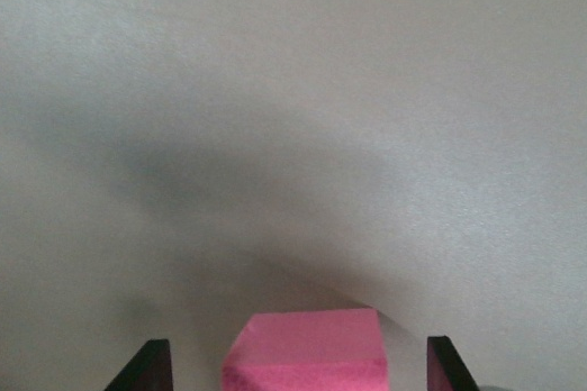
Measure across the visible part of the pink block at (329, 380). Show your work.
Physical span ≈ 5.8 cm
Opposite edges: (222, 380), (388, 380)
Span in pixels = 388 − 222 = 166 px
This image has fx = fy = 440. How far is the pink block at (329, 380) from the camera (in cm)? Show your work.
Depth = focal length × physical span / span in pixels = 440 × 5.8 / 166 = 15.4 cm
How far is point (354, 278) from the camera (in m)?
0.213
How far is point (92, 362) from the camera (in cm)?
21.6
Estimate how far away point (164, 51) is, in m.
0.213
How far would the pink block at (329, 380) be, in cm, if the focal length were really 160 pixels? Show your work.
Depth = focal length × physical span / span in pixels = 160 × 5.8 / 166 = 5.6 cm
